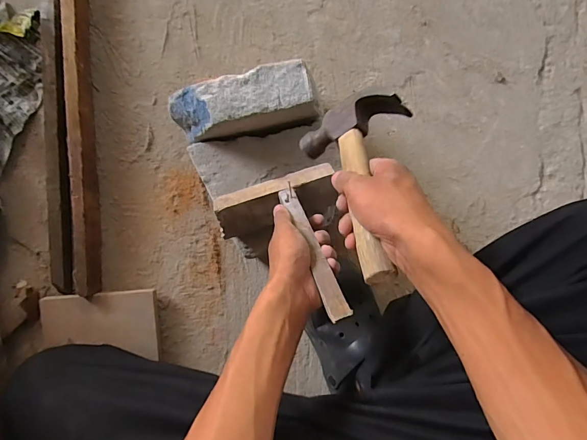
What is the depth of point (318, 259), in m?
0.42
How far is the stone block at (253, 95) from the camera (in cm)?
51.5
